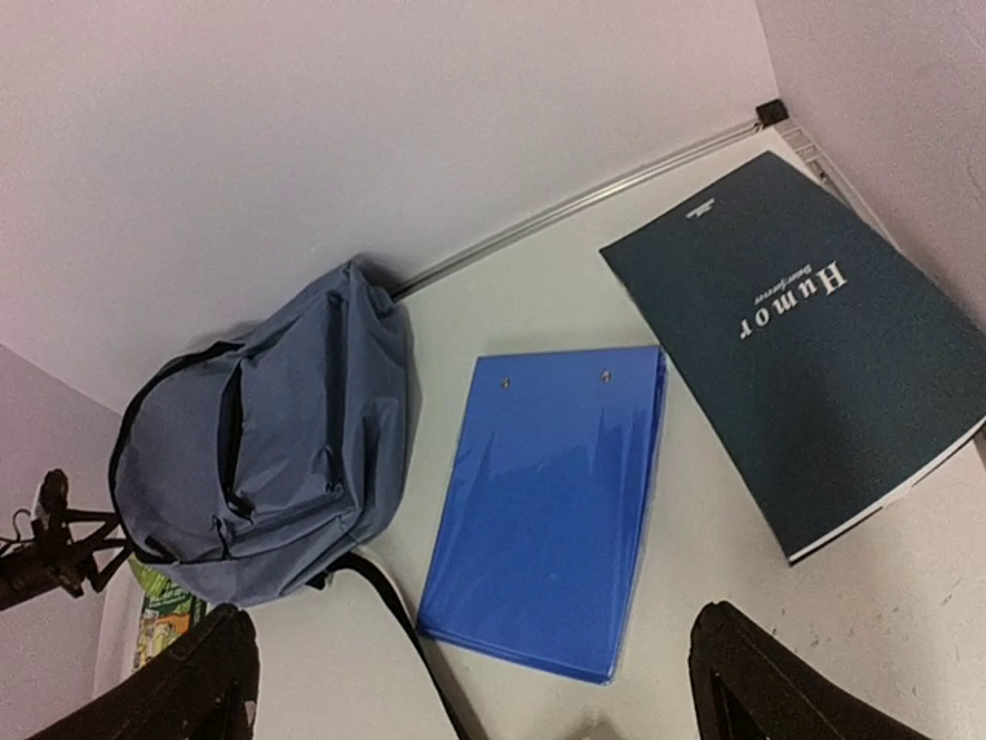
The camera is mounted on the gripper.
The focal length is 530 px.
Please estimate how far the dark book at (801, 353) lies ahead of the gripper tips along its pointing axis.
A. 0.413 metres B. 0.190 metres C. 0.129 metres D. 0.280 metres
B
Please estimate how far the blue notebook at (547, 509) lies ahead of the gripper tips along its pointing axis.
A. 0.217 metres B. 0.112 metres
A
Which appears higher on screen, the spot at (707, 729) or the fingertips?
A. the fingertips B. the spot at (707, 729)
A
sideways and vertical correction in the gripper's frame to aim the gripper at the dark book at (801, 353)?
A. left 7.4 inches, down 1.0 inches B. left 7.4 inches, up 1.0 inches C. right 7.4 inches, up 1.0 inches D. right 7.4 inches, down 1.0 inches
D
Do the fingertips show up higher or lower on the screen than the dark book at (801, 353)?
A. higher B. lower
B
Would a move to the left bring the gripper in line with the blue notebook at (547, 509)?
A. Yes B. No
B
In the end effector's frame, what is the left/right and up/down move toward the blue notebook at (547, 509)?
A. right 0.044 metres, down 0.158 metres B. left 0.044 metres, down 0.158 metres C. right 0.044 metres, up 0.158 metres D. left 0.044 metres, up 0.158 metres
A
